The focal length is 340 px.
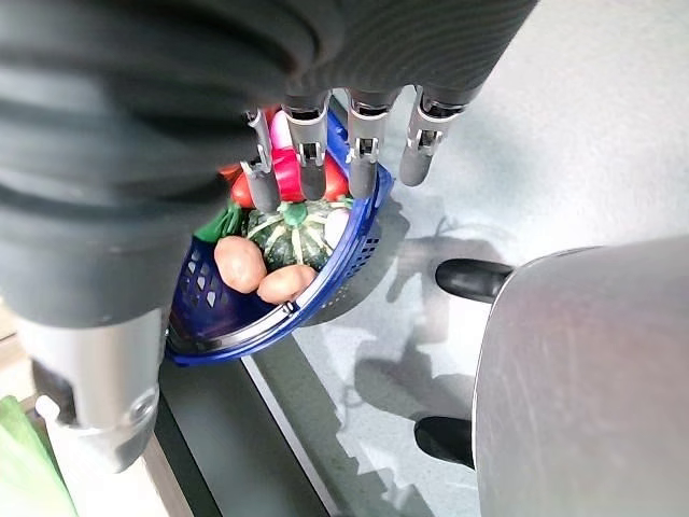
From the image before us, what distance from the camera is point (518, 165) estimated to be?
642 mm

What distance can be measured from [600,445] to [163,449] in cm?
32.2

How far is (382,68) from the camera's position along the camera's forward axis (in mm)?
79

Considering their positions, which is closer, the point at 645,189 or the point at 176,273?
the point at 176,273

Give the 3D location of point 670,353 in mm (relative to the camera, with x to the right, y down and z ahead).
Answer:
(103, 23, 101)

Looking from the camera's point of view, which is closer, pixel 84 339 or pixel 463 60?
pixel 84 339

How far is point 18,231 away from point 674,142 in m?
0.849

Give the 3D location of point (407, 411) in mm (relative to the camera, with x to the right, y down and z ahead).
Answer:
(166, 284, 712)

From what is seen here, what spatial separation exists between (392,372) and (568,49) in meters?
0.700

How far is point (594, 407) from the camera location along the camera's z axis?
4.53 inches

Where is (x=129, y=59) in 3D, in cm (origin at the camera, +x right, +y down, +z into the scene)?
(-2.1, -2.3, 3.7)

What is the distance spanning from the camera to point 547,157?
2.063 ft

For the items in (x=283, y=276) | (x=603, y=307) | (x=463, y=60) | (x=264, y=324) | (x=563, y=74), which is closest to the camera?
(x=463, y=60)

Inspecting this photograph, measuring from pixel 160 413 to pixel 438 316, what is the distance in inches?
20.72

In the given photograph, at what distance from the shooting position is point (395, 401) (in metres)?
0.721

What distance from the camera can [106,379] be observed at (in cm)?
6.2

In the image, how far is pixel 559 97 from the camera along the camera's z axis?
0.626 m

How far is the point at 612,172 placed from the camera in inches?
23.55

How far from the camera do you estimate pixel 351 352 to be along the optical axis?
757 mm

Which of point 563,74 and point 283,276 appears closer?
point 283,276

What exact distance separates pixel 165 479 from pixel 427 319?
53.9 cm

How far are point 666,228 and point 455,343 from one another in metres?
0.397

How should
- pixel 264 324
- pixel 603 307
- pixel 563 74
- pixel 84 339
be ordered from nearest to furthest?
pixel 84 339 < pixel 603 307 < pixel 264 324 < pixel 563 74
